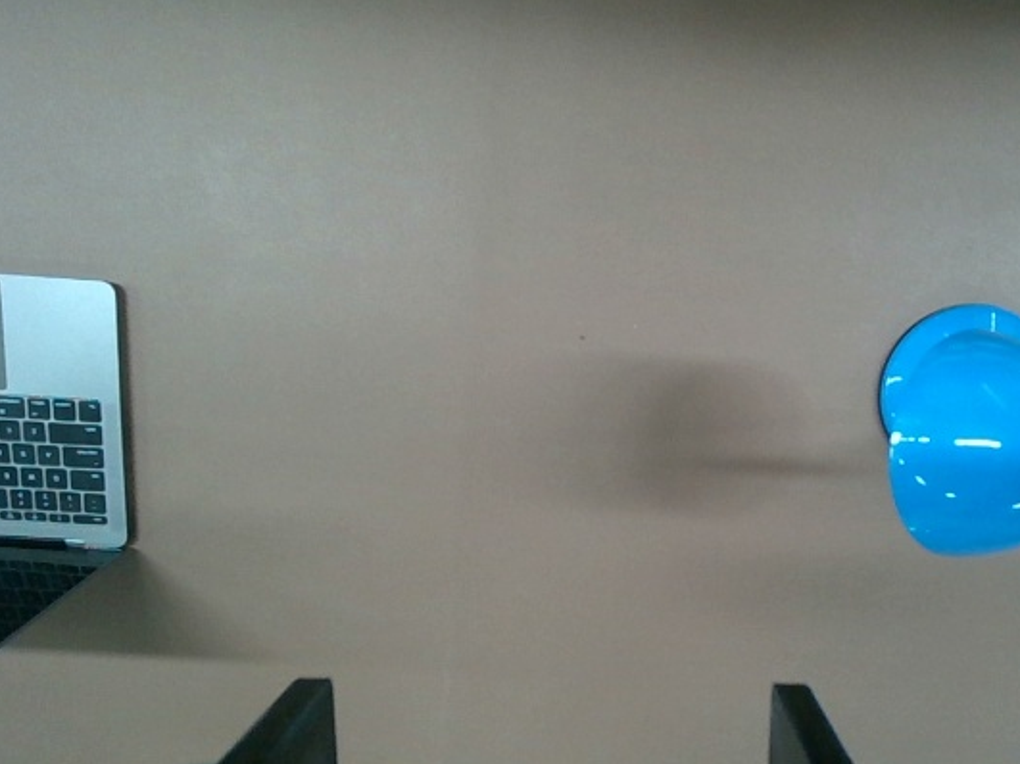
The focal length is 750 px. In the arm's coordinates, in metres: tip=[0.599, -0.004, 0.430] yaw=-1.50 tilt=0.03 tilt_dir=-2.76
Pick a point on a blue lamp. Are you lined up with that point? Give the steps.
Blue lamp: at (1007, 453)
Spot straight below the gripper: (584, 427)
Offset right in the picture ~ 0.199 m
Offset up in the picture ~ 0.021 m (measured parallel to the ground, though from here the point appears below the landing spot)
Picture right, in the arm's axes = (cos(yaw), sin(yaw)) = (cos(-1.50), sin(-1.50)) = (0.071, -0.997)
Picture up, in the arm's axes = (-sin(yaw), cos(yaw)) = (0.997, 0.071)
Move = offset right * picture right + offset up * picture up = 0.199 * (0.071, -0.997) + 0.021 * (0.997, 0.071) = (0.035, -0.197) m
Target = tip + move = (0.599, -0.004) + (0.035, -0.197) = (0.634, -0.201) m
Length of the move = sqrt(0.035**2 + (-0.197)**2) = 0.200 m
Lined up (within 0.02 m)? 0.200 >= 0.02, so no
